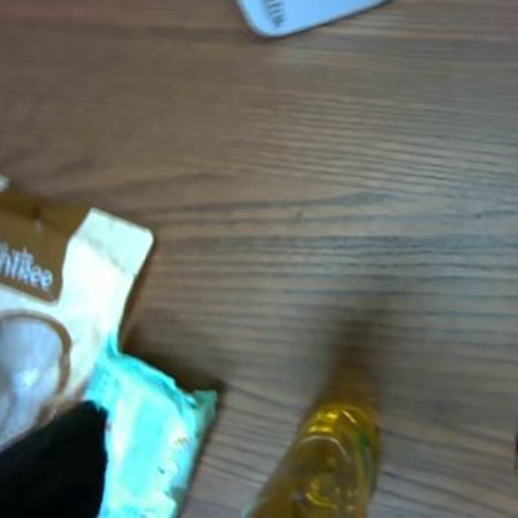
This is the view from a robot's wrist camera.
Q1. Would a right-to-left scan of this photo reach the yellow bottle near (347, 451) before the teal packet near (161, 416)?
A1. yes

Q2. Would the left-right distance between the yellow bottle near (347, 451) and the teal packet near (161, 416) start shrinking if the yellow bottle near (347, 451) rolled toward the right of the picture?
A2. no

